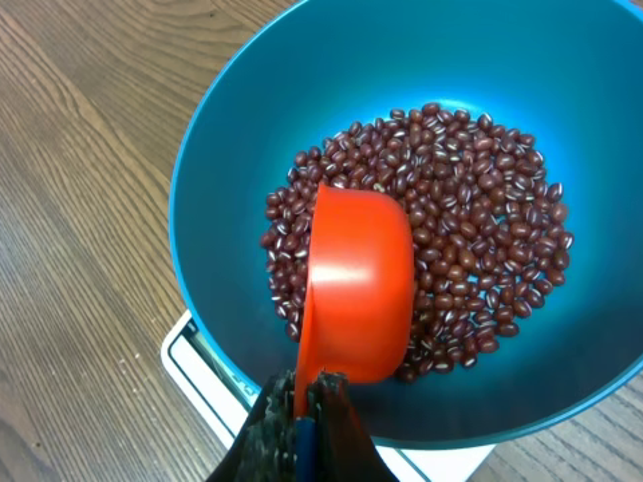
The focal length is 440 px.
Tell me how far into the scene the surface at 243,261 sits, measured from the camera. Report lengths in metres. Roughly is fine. 0.18 metres
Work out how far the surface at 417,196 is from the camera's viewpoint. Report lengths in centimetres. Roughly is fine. 19 centimetres
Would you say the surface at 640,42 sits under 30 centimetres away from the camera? yes
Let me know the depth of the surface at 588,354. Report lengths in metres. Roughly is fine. 0.13 metres
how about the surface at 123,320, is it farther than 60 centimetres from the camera no
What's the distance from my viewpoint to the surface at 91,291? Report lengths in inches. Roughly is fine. 11 inches
